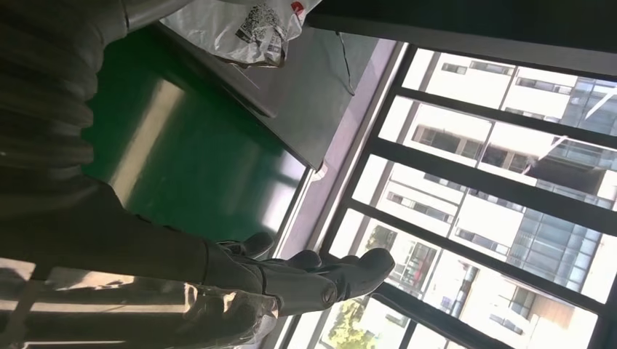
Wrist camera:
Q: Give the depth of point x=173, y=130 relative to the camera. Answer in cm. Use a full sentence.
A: Point x=173, y=130 sits 38.2 centimetres from the camera.
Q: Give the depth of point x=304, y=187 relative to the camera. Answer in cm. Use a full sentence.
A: Point x=304, y=187 sits 75.5 centimetres from the camera.
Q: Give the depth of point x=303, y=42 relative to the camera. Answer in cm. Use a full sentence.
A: Point x=303, y=42 sits 47.1 centimetres from the camera.
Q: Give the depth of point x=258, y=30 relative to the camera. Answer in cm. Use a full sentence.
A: Point x=258, y=30 sits 27.7 centimetres from the camera.
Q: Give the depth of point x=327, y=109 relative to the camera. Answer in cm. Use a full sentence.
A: Point x=327, y=109 sits 65.0 centimetres from the camera.
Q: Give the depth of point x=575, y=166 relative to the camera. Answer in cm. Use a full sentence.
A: Point x=575, y=166 sits 256.5 centimetres from the camera.
